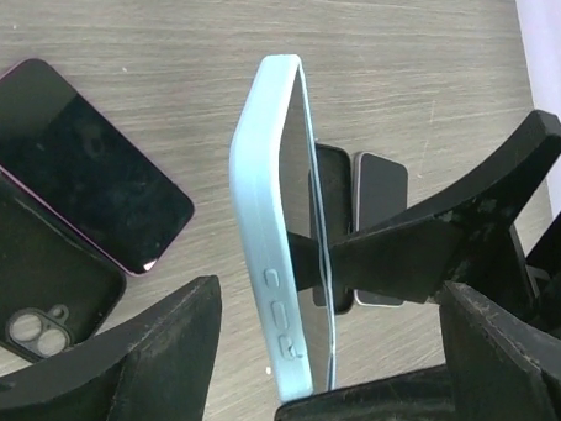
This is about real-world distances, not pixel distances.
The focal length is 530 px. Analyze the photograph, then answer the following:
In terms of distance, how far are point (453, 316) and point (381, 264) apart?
106mm

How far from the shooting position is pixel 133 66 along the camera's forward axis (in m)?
0.398

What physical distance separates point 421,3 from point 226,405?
476mm

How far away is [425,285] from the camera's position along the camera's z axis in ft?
0.776

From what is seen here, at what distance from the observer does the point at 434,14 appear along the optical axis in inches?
24.17

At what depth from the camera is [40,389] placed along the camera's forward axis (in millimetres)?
75

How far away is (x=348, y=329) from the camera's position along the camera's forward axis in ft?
1.610

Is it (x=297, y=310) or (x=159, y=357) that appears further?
(x=297, y=310)

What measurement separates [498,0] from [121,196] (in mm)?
590

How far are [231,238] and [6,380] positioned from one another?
1.138 feet

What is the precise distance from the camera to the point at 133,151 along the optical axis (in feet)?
1.258

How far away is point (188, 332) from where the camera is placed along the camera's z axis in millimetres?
120

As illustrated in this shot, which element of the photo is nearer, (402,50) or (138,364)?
(138,364)

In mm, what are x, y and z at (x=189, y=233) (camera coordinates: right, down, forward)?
(-67, 18, 410)

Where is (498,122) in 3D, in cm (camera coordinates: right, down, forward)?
(28.7, -11.5, 67.5)

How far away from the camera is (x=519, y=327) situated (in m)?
0.098

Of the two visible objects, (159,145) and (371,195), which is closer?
(159,145)
